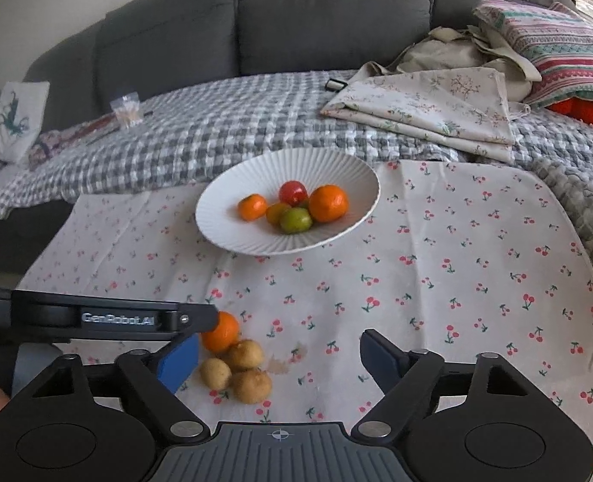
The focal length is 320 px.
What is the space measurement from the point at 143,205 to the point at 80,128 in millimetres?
777

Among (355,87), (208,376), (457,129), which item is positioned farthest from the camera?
(355,87)

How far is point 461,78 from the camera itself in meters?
0.469

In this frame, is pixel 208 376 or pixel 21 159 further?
pixel 21 159

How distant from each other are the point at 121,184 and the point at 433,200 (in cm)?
51.0

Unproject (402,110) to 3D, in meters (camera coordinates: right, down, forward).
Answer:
(0.158, -0.195, 0.433)

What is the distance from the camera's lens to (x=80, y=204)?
0.517m

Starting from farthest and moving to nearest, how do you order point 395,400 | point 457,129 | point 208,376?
point 457,129
point 208,376
point 395,400

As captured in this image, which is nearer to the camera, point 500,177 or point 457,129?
point 500,177

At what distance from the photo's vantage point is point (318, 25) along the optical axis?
0.741 m

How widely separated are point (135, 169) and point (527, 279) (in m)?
0.593

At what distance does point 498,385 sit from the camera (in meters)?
0.071

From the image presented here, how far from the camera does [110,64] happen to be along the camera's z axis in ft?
2.981

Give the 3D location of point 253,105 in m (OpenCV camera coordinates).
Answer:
(-0.079, -0.253, 0.560)

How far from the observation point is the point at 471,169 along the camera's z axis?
374 millimetres

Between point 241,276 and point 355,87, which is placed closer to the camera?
point 241,276

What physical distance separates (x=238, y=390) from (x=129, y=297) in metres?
0.197

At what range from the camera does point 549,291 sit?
231 millimetres

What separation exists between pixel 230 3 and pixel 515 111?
2.836 ft

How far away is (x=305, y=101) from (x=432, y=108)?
0.754ft

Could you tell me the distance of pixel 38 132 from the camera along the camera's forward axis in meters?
0.951

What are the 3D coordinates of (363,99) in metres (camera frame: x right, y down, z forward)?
(0.113, -0.235, 0.490)

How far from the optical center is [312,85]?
694 mm
